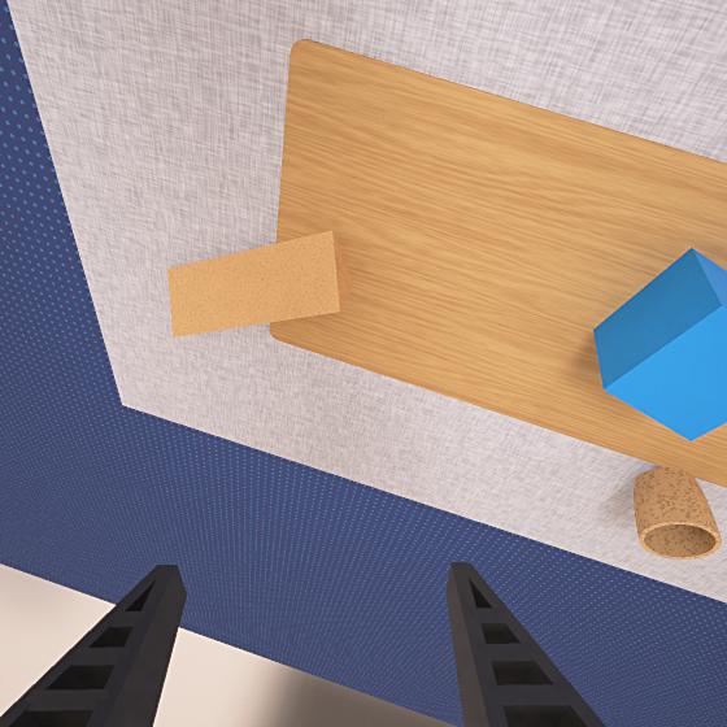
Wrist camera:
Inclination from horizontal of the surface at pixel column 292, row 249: 40°
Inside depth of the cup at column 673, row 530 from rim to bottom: 5.2 centimetres
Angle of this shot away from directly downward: 44°
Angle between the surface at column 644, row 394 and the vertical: 90°
